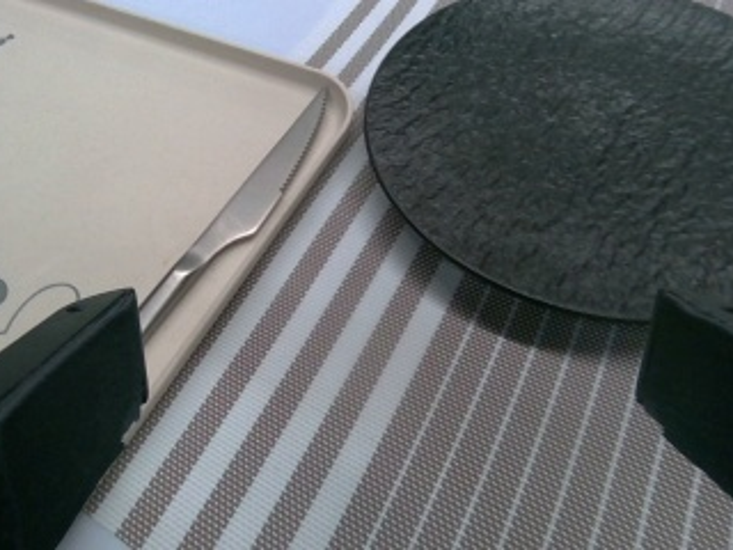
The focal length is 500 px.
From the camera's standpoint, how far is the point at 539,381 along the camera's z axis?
196mm

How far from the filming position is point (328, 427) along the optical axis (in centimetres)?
18.9

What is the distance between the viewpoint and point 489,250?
20.4 cm

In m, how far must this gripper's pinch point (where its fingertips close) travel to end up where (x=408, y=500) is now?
0.10

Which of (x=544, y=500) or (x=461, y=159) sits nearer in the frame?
(x=544, y=500)

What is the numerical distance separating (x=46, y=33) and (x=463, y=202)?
297 millimetres

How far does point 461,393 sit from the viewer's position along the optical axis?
0.20m

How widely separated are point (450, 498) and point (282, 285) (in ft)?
0.36

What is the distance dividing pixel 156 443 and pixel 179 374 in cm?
2.8

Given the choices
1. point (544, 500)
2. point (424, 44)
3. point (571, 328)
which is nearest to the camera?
point (544, 500)

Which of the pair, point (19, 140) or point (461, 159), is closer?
point (461, 159)

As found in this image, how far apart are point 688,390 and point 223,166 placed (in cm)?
22.4

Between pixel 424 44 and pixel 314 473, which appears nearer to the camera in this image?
pixel 314 473

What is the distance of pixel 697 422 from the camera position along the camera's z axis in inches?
3.21

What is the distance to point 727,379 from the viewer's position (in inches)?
2.98

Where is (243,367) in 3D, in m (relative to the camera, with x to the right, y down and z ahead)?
(-0.050, 0.038, 0.202)

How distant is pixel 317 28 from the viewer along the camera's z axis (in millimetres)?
308

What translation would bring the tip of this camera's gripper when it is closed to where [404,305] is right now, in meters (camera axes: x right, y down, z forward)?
(0.012, 0.007, 0.101)

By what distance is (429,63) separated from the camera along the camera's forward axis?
0.26 m

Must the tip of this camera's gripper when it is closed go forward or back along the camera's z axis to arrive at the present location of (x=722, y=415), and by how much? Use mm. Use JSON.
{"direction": "back", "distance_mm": 36}

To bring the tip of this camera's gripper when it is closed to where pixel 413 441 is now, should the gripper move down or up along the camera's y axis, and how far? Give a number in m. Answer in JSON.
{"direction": "down", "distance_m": 0.055}

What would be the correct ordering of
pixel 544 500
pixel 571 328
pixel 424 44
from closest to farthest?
pixel 544 500
pixel 571 328
pixel 424 44

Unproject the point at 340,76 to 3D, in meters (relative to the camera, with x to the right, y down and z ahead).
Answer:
(-0.015, -0.114, 0.285)

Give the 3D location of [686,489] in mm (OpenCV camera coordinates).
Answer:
(110, 74, 176)

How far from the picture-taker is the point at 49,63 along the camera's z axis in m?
0.30

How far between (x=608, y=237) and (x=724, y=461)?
0.15 m

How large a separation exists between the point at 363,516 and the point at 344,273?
0.322 ft
